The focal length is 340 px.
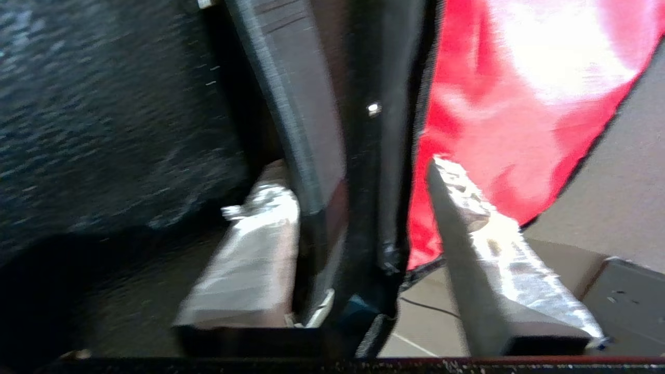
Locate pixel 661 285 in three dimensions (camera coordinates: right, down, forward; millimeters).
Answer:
(331, 98, 330)

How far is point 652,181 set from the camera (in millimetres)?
287

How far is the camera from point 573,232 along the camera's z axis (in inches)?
14.25

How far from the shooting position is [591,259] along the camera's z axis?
365 millimetres

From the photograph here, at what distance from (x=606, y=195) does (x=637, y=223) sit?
0.037m

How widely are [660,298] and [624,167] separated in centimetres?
15.7

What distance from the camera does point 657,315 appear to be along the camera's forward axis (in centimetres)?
34.8

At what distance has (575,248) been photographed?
370 mm

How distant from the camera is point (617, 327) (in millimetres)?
387

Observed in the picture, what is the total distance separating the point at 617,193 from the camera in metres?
0.311

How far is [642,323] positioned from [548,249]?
0.387 feet

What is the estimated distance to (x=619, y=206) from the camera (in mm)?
316

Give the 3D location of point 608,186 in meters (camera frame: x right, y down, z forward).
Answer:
(0.264, -0.002, 0.313)

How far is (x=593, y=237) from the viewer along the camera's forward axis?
0.350 metres

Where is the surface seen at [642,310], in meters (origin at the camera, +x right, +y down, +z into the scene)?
(0.336, 0.132, 0.356)
